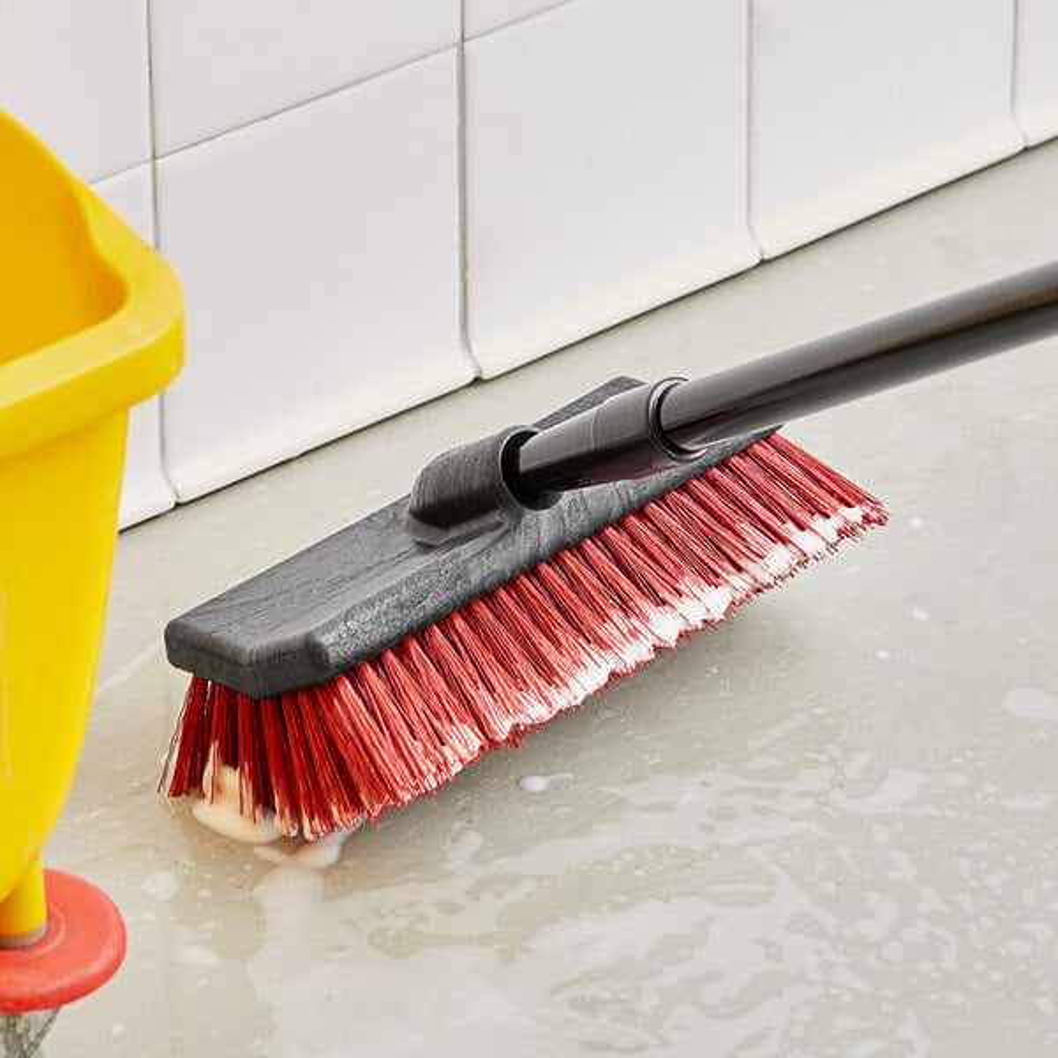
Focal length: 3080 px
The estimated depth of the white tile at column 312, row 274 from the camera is 49.3 inches.
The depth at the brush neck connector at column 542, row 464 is 40.3 inches.
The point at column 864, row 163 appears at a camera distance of 57.1 inches.
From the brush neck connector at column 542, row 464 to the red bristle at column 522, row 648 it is 3.1 inches.
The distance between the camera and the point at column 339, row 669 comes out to 40.3 inches.
